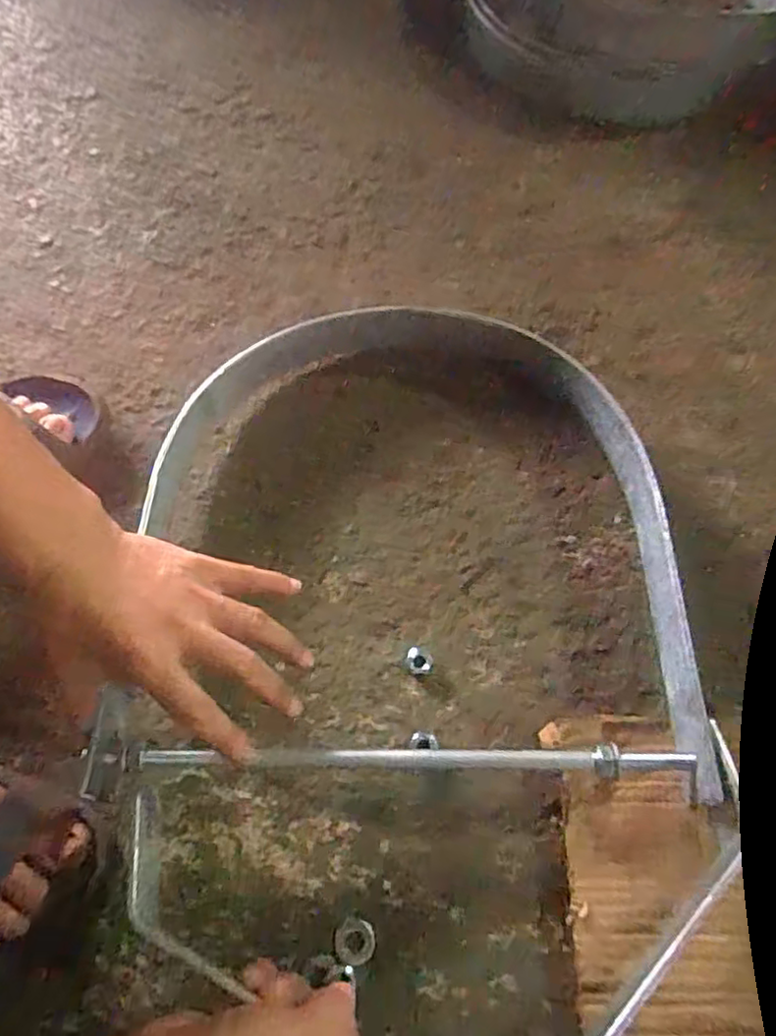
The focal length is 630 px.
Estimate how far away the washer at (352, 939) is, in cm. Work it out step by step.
Edge pixels: (354, 916), (354, 968)
True size ≈ 3.4 cm
Size in the image = 968 − 916 = 52 px
Distance from the camera = focal length × true size / size in the image = 630 × 3.4 / 52 = 41.2 cm
